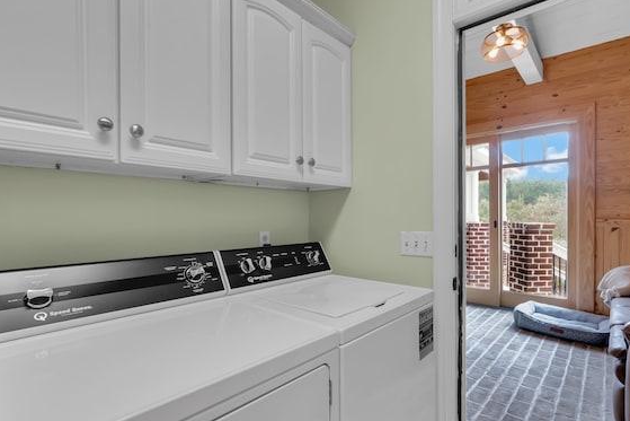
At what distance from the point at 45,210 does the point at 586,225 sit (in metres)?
4.95

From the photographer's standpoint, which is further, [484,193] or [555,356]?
[484,193]

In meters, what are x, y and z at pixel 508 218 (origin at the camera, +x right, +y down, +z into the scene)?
(2.67, 0.12, 4.47)

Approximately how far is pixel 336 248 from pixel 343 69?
0.98 m

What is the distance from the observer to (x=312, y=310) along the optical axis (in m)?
1.10

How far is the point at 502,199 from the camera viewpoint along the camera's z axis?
4.49m

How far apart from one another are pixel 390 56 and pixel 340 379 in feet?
4.88

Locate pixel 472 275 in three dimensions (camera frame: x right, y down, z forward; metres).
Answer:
(2.28, 0.95, 4.65)

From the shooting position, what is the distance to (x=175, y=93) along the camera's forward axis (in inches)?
41.8

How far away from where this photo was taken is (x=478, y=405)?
218 centimetres

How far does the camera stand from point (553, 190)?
4.14m

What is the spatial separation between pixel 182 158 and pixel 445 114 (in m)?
1.13

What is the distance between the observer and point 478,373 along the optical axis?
2618 millimetres

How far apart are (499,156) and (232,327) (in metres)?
4.67

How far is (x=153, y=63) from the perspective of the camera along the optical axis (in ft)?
3.31

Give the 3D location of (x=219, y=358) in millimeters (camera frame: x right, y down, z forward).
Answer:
(-225, 346, 723)

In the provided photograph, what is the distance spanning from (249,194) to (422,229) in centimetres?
88

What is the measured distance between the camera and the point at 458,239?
4.80ft

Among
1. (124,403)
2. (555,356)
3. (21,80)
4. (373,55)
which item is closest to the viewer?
(124,403)

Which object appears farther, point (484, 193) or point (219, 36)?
point (484, 193)

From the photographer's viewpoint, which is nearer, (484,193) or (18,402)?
(18,402)

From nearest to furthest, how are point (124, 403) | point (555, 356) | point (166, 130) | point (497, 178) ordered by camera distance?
1. point (124, 403)
2. point (166, 130)
3. point (555, 356)
4. point (497, 178)

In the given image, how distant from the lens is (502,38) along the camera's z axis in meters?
2.68
